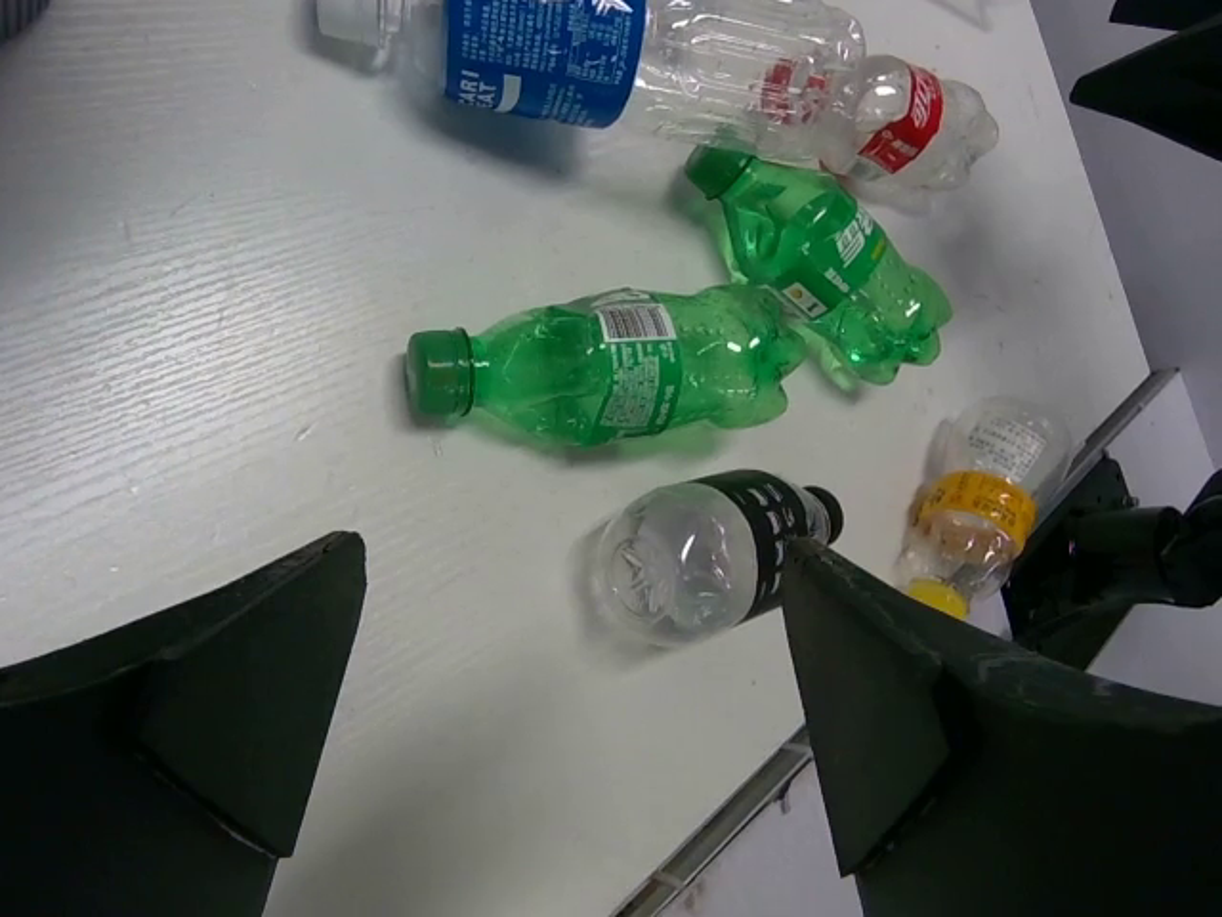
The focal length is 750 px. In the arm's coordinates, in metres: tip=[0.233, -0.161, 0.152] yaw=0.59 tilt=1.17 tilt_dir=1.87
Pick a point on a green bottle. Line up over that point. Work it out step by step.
Green bottle: pixel (617, 363)
Going straight down, the gripper lands at: (358, 575)
Gap right in the picture ≈ 0.069 m
Gap up in the picture ≈ 0.075 m
Picture right, in the arm's axes = (cos(yaw), sin(yaw)) = (cos(0.59), sin(0.59)) = (0.831, 0.556)
Picture up, in the arm's axes = (-sin(yaw), cos(yaw)) = (-0.556, 0.831)
Move = gap right · picture right + gap up · picture up = 0.069 · (0.831, 0.556) + 0.075 · (-0.556, 0.831) = (0.016, 0.101) m
Target = tip + move = (0.233, -0.161) + (0.016, 0.101) = (0.249, -0.060) m
Distance to move = √(0.016² + 0.101²) = 0.102 m
Lined up already (within 0.02 m)? 0.102 ≥ 0.02, so no
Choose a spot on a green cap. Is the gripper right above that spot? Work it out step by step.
Green cap: pixel (440, 367)
Going straight down, the gripper lands at: (358, 575)
Gap right in the picture ≈ 0.014 m
Gap up in the picture ≈ 0.071 m
Picture right, in the arm's axes = (cos(yaw), sin(yaw)) = (cos(0.59), sin(0.59)) = (0.831, 0.556)
Picture up, in the arm's axes = (-sin(yaw), cos(yaw)) = (-0.556, 0.831)
Move = gap right · picture right + gap up · picture up = 0.014 · (0.831, 0.556) + 0.071 · (-0.556, 0.831) = (-0.028, 0.067) m
Target = tip + move = (0.233, -0.161) + (-0.028, 0.067) = (0.205, -0.094) m
Distance to move = √((-0.028)² + 0.067²) = 0.073 m
Lined up (within 0.02 m)? 0.073 ≥ 0.02, so no
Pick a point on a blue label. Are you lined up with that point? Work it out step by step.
Blue label: pixel (531, 58)
Going straight down, the gripper lands at: (358, 575)
Gap right in the picture ≈ 0.030 m
Gap up in the picture ≈ 0.182 m
Picture right, in the arm's axes = (cos(yaw), sin(yaw)) = (cos(0.59), sin(0.59)) = (0.831, 0.556)
Picture up, in the arm's axes = (-sin(yaw), cos(yaw)) = (-0.556, 0.831)
Move = gap right · picture right + gap up · picture up = 0.030 · (0.831, 0.556) + 0.182 · (-0.556, 0.831) = (-0.076, 0.168) m
Target = tip + move = (0.233, -0.161) + (-0.076, 0.168) = (0.157, 0.007) m
Distance to move = √((-0.076)² + 0.168²) = 0.184 m
Lined up (within 0.02 m)? 0.184 ≥ 0.02, so no
